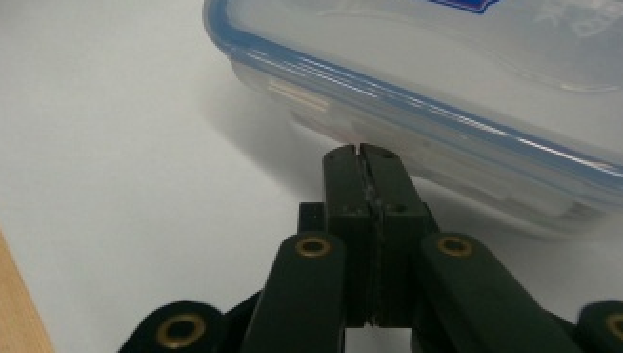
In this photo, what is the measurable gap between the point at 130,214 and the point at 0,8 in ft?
0.589

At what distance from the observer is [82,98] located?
0.190m

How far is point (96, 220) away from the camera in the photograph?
161 mm

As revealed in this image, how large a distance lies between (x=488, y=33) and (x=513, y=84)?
0.024 metres

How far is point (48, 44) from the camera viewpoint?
0.214m

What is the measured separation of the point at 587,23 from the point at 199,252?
0.465ft

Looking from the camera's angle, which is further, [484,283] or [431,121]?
[431,121]

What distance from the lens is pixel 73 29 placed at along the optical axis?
0.213 metres

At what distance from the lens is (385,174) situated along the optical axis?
0.090 meters

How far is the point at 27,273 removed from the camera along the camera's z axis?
0.528 feet

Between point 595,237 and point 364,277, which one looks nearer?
point 364,277

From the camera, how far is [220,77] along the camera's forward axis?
17.3 cm

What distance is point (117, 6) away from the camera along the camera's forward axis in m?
0.211

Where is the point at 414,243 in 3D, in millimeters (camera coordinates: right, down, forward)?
(19, 12, 75)

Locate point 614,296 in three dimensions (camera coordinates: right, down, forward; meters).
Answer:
(0.068, 0.027, 0.091)

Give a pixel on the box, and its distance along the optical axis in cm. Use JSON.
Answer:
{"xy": [532, 42], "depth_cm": 11.8}

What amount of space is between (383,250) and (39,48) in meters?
0.223
